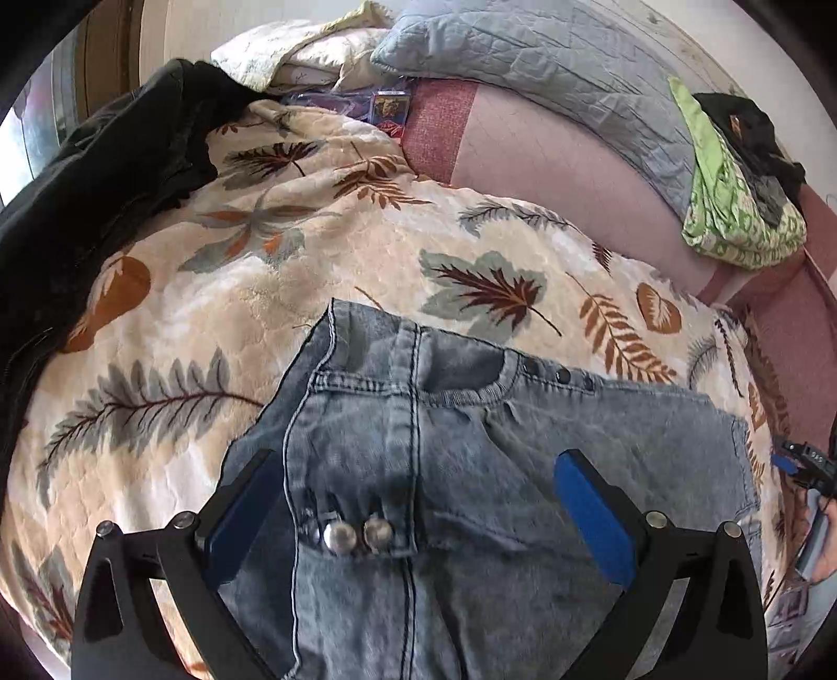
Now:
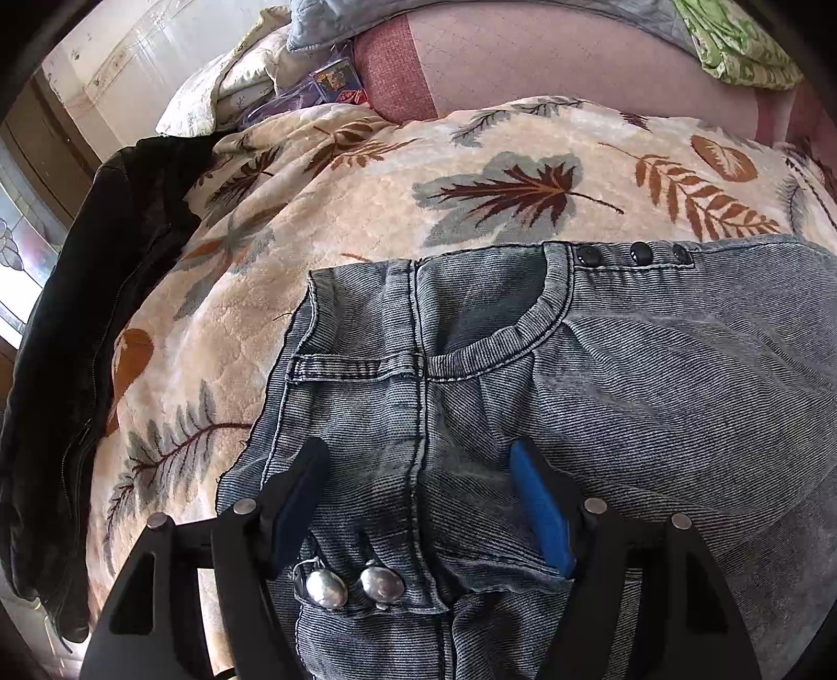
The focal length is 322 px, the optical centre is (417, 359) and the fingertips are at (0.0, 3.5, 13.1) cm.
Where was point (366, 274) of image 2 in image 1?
[381, 320]
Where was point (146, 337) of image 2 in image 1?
[146, 273]
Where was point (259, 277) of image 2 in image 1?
[288, 278]
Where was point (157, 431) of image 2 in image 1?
[142, 374]
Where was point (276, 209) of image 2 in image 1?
[301, 210]
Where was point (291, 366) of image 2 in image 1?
[314, 375]
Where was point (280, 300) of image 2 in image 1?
[301, 306]
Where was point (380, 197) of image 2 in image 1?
[393, 248]
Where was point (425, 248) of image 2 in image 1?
[422, 313]
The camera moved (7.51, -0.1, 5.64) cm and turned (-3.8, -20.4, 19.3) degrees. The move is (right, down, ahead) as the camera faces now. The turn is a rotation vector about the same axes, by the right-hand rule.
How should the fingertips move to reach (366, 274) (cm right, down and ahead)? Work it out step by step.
Match in image 1: (381, 320)
Lens distortion: small
With the camera's turn undone = (381, 320) rotated by (3.8, 20.4, -19.3) degrees = (480, 292)
Disparity in x = 480 - 366 = 114 px
Pixels from centre = 480 - 417 = 63 px
Depth = (focal length × move right - pixels from centre × move ahead) / disparity = (322 × 7.51 - 63 × 5.64) / 114 = (2418.22 - 355.32) / 114 = 2062.9 / 114 = 18.1 cm
Right of the camera ≈ -3.0 cm
Down from the camera ≈ -5.0 cm
Offset = (right, down, depth) - fingertips = (-3.0, -5.0, 18.1) - (0.0, 3.5, 13.1) = (-3.0, -8.5, 5.0) cm
Between the fingers? no
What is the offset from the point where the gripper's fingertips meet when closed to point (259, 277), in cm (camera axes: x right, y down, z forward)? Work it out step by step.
Match in image 1: (288, 278)
Lens distortion: significant, but it mostly cancels in the depth
With the camera's turn undone = (288, 278) rotated by (3.8, 20.4, -19.3) degrees = (385, 289)
Disparity in x = 385 - 259 = 126 px
Pixels from centre = 385 - 417 = -32 px
Depth = (focal length × move right - pixels from centre × move ahead) / disparity = (322 × 7.51 - (-32) × 5.64) / 126 = (2418.22 - (-180.48)) / 126 = 2598.7 / 126 = 20.6 cm
Right of the camera ≈ -11.3 cm
Down from the camera ≈ -5.9 cm
Offset = (right, down, depth) - fingertips = (-11.3, -5.9, 20.6) - (0.0, 3.5, 13.1) = (-11.3, -9.4, 7.5) cm
Between the fingers? no
